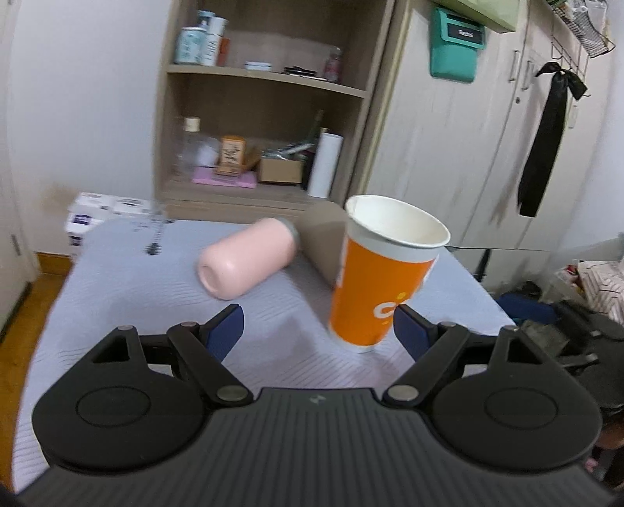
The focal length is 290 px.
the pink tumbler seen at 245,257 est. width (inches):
2
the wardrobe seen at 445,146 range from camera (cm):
66
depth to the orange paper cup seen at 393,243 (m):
0.20
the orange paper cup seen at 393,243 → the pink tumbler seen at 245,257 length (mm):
149
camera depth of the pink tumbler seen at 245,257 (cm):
28
